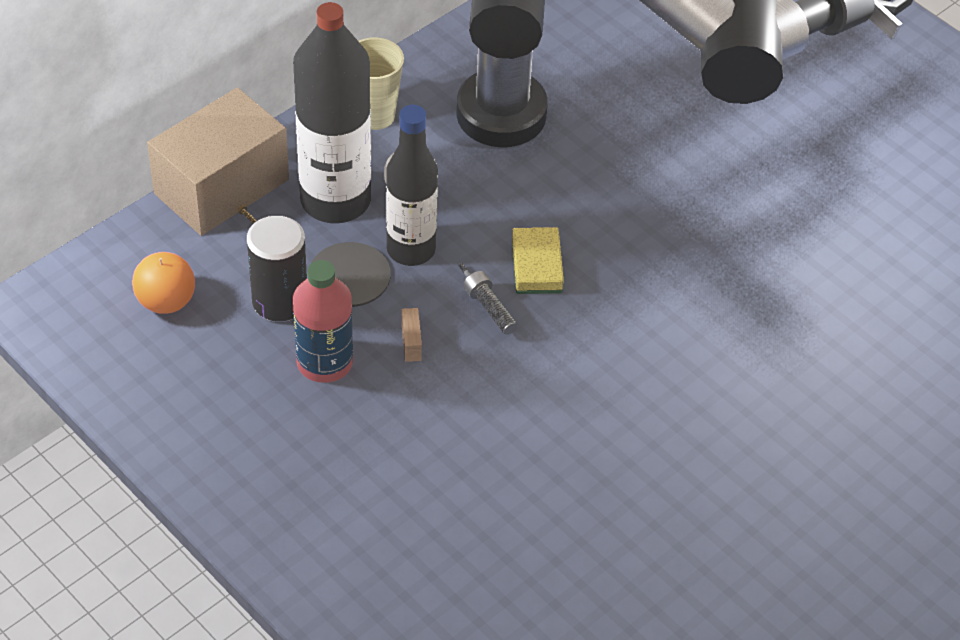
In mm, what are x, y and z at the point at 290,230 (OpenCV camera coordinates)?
(-217, -102, 2353)

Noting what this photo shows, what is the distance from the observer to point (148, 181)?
123.12 inches

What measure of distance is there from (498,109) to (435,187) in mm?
229

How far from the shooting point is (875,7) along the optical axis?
7.617ft

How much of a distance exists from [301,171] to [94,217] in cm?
70.5

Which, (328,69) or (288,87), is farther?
(288,87)

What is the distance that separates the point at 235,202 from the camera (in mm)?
2511

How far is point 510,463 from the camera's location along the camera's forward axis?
7.581 feet

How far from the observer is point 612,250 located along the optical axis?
2.511 metres

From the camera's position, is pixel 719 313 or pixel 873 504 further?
pixel 719 313

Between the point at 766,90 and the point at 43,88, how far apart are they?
3.589ft

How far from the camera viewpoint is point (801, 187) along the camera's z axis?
2587mm

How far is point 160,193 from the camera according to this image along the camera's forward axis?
2526 millimetres

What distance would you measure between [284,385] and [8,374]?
37.56 inches

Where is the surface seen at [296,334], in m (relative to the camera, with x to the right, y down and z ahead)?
(-0.208, 0.016, 2.332)

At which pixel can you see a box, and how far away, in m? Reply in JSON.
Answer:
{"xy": [218, 160], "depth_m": 2.454}

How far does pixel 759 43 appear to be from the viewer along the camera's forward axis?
2188 millimetres

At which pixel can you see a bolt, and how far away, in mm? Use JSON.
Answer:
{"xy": [489, 300], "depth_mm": 2426}

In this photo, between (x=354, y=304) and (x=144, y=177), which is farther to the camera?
(x=144, y=177)
